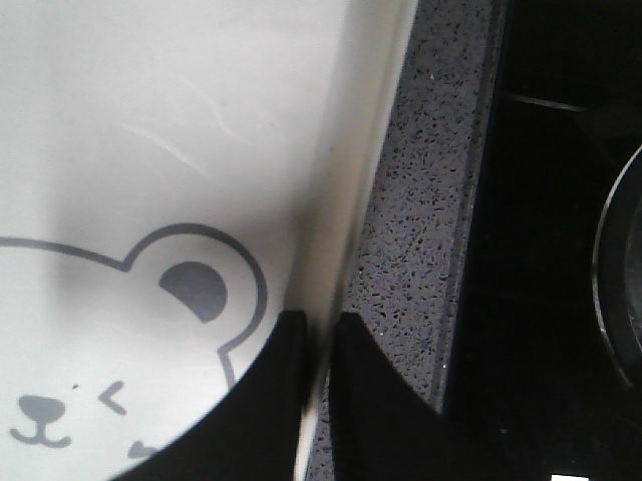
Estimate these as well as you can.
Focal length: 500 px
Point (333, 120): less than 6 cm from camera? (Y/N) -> N
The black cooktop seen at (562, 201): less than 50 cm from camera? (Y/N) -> Y
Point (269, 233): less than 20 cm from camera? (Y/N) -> Y
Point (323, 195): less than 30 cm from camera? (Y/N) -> Y
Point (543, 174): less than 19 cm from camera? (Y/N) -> N
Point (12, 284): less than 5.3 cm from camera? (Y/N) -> N
